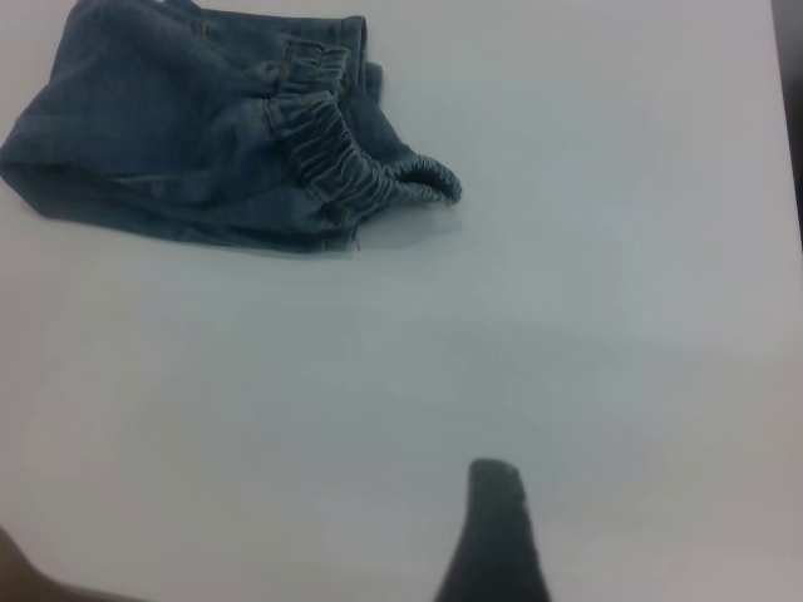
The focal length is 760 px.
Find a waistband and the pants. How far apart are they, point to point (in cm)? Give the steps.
Waistband: at (346, 169), depth ~ 46.5 cm
Pants: at (164, 138), depth ~ 51.2 cm
Difference in the image plane ~ 12.7 cm
Depth difference = 51.2 - 46.5 = 4.7 cm
Total distance = sqrt(difference in the image plane**2 + depth difference**2) = sqrt(12.7**2 + 4.7**2) = 13.5 cm
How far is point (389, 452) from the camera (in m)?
0.437
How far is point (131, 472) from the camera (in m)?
0.428
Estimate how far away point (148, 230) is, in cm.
51.8
